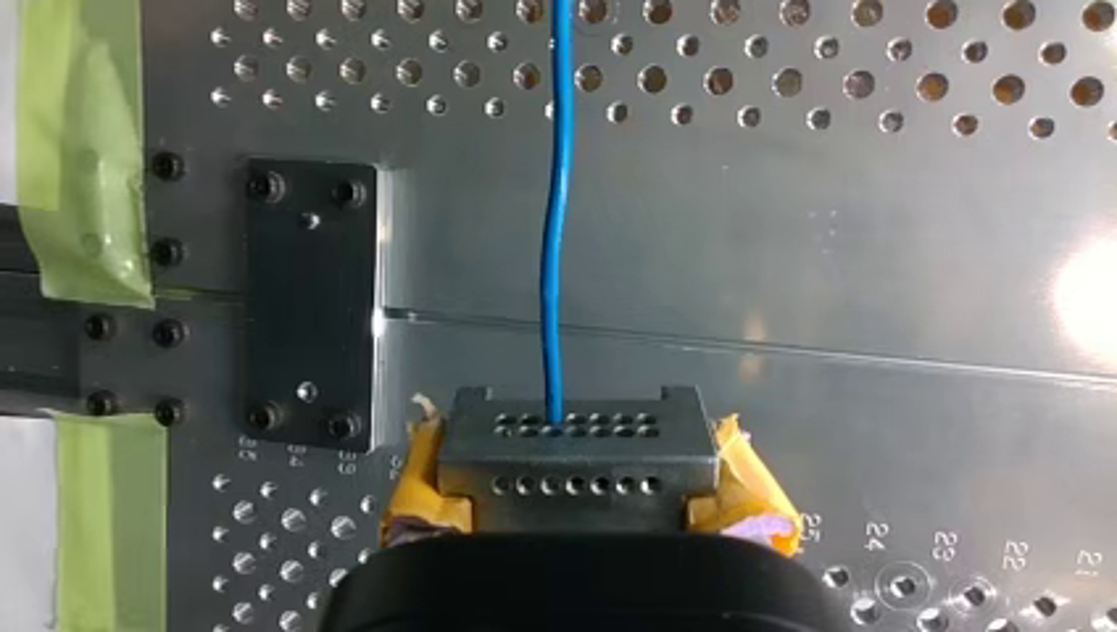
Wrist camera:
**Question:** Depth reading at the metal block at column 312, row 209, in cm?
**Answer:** Looks like 27.0 cm.

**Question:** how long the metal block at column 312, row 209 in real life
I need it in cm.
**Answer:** Somewhere around 9.7 cm.

